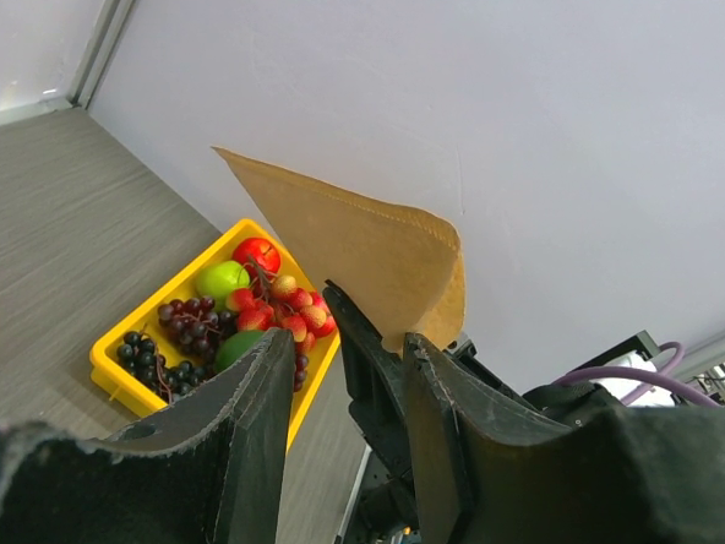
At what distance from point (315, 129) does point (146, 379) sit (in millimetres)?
441

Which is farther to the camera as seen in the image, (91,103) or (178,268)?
(91,103)

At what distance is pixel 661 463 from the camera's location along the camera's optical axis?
32 mm

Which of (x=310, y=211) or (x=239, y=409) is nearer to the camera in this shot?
(x=239, y=409)

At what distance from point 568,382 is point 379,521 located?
1.451 ft

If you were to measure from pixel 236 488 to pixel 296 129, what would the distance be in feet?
2.41

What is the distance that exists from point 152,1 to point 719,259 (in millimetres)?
921

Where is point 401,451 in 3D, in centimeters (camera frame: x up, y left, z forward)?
(-8.6, -1.9, 23.0)

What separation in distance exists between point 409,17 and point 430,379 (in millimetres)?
661

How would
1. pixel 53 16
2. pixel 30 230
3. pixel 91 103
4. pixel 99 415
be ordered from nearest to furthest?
1. pixel 99 415
2. pixel 30 230
3. pixel 53 16
4. pixel 91 103

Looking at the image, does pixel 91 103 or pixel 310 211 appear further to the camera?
pixel 91 103

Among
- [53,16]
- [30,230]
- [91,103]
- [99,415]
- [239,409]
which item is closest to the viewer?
[239,409]

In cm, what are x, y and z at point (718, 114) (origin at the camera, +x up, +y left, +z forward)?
(20.1, -45.5, 61.6)

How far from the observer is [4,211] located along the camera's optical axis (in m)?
0.59

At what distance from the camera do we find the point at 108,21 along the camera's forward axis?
72.8 centimetres

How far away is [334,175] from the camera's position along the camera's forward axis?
0.78 meters

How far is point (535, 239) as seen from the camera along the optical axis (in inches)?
29.51

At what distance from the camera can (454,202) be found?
75.4 centimetres

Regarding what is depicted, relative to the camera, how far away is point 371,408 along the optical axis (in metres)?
0.24

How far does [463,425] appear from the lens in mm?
75

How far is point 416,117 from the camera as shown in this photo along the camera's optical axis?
2.320 feet

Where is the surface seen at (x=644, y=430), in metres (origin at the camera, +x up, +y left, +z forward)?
(-0.011, -0.020, 0.034)

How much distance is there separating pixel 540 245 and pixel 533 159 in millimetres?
137
